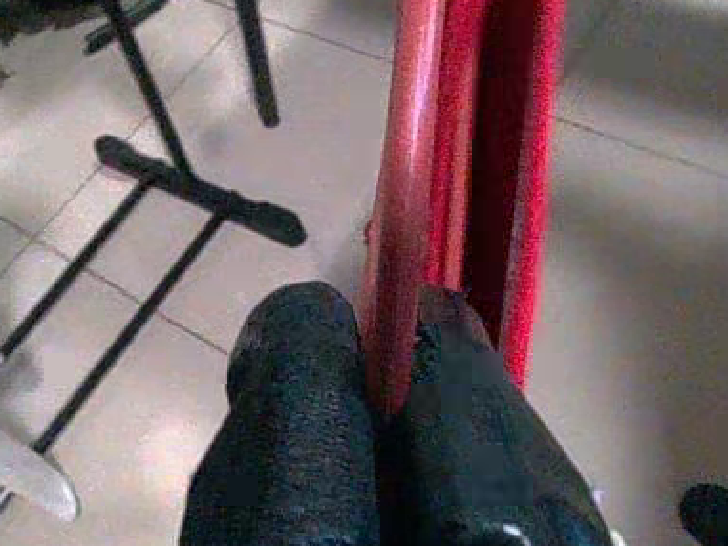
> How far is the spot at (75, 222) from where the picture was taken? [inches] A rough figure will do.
Maybe 44 in.
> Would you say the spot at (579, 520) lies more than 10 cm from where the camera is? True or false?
false
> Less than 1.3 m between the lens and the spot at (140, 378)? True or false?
true
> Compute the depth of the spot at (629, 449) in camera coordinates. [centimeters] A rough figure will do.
About 88 cm.
